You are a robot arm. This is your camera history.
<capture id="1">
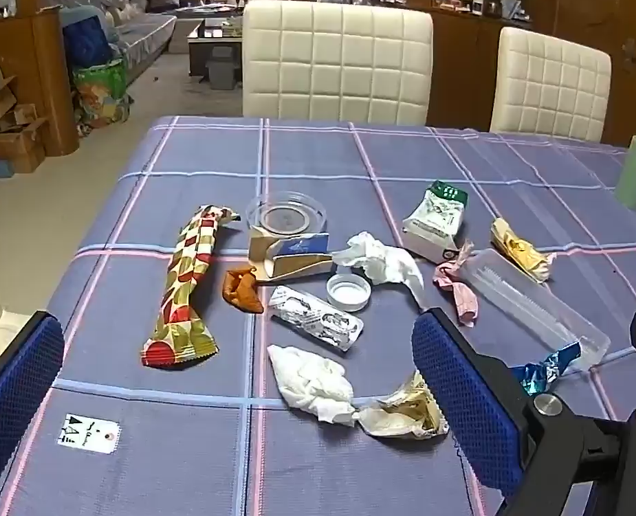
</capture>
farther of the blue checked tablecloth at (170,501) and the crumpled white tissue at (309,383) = crumpled white tissue
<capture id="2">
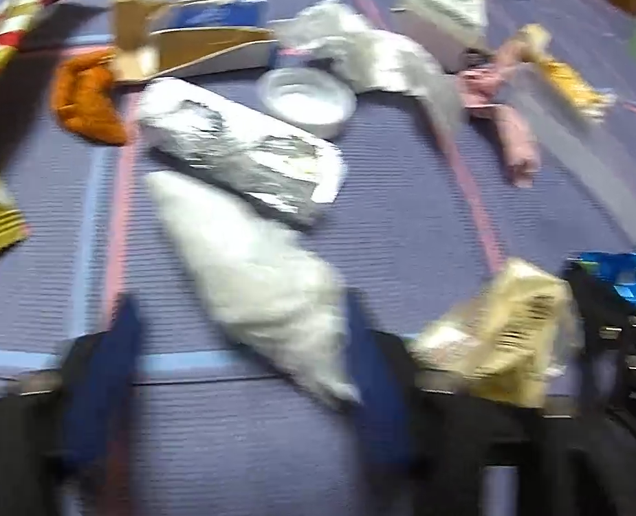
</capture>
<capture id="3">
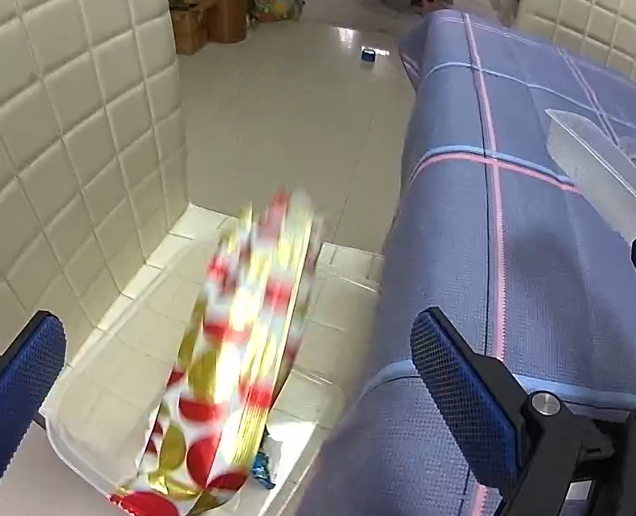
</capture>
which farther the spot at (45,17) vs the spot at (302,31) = spot at (302,31)
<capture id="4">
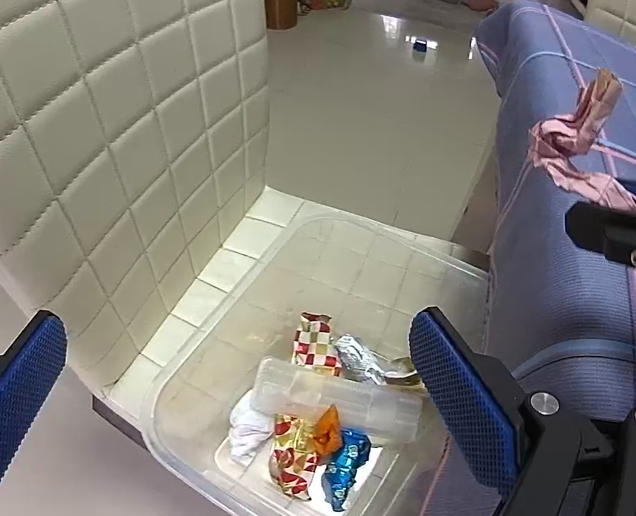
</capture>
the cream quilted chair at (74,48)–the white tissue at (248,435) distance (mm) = 364
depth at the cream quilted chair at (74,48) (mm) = 224
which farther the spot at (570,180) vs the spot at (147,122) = spot at (147,122)
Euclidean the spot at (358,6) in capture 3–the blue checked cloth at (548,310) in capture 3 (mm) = 3083
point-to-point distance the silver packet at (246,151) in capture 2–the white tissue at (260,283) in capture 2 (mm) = 50
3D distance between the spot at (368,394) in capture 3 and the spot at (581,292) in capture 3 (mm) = 136
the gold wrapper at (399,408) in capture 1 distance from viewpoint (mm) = 280
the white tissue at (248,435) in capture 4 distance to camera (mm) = 383
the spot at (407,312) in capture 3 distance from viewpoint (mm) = 212
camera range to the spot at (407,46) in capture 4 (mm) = 2024
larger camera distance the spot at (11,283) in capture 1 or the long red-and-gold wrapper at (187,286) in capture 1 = spot at (11,283) in capture 1
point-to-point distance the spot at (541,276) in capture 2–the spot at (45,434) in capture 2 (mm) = 135
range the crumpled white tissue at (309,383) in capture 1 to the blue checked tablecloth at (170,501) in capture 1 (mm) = 122
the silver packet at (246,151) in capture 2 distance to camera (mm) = 139
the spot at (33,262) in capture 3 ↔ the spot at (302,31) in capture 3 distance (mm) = 2355
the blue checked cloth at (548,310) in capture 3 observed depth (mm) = 202
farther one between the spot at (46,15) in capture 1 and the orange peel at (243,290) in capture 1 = spot at (46,15) in capture 1
